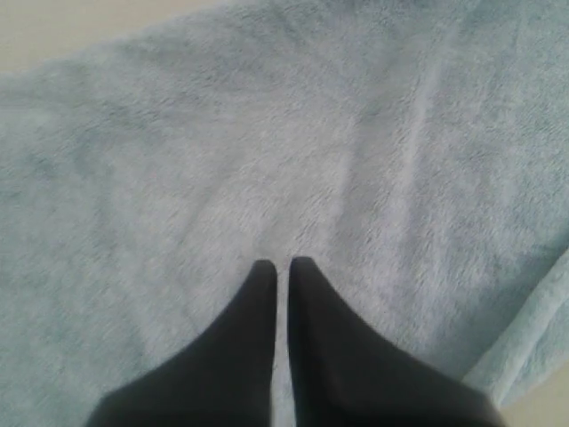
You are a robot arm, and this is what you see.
<question>How distant is the point at <389, 154> from the point at <379, 117> in centimeters? Reply in plain English.</question>
<answer>A string stretched from the point at <379, 117> to the point at <389, 154> would measure 2.5 cm.</answer>
<question>In terms of distance from the camera, by what margin does the point at <389, 154> exceed the point at <197, 222> in centimeters? Reply in plain English.</question>
<answer>The additional distance from the camera to the point at <389, 154>, beyond the point at <197, 222>, is 3.7 cm.</answer>
<question>So how far away from us is the point at <202, 253> in this picture in centimeters? Reply in plain English.</question>
<answer>The point at <202, 253> sits 22.1 cm from the camera.</answer>
<question>How far off is the point at <40, 142> from whoever took this picture in centimeters? Reply in plain English.</question>
<answer>Relative to the camera, the point at <40, 142> sits at a depth of 22.8 cm.</answer>
<question>Please tell me the depth of the point at <155, 221> as seen from the camera. (Unit: centimeters) Reply in plain English.</question>
<answer>The depth of the point at <155, 221> is 22.3 cm.</answer>
<question>Need depth of the point at <99, 326> from the camera. (Unit: centimeters) Reply in plain English.</question>
<answer>The point at <99, 326> appears at a camera distance of 19.8 cm.</answer>
<question>Camera distance of the point at <379, 117> in centimeters? Reply in plain English.</question>
<answer>The distance between the camera and the point at <379, 117> comes out to 27.2 cm.</answer>
